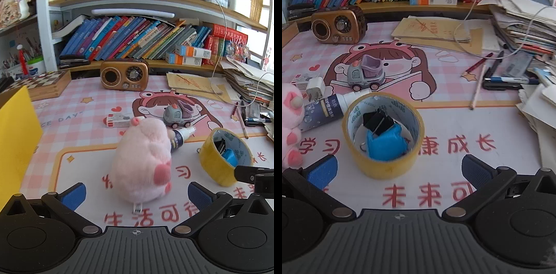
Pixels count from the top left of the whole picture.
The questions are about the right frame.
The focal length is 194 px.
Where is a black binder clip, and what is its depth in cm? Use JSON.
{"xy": [379, 123], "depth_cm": 21.7}
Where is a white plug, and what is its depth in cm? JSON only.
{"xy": [315, 88], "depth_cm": 29.0}
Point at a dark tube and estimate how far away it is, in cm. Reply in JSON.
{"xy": [326, 112], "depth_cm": 24.9}
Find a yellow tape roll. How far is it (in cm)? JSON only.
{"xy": [383, 135], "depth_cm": 20.3}
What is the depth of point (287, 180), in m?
0.074
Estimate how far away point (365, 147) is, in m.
0.229
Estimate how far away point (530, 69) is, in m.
0.310
